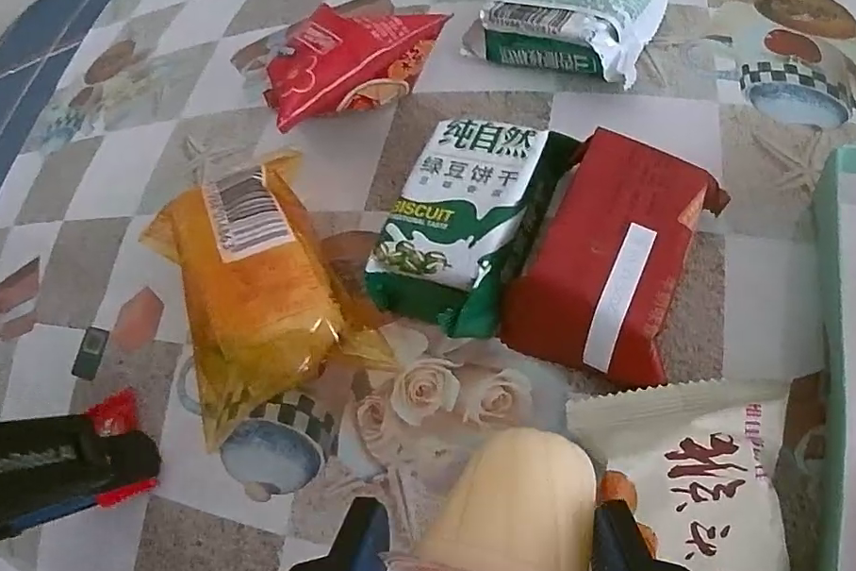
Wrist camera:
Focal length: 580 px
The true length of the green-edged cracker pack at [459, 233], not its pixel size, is 0.072 metres.
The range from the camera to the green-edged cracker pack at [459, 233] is 0.173 metres.
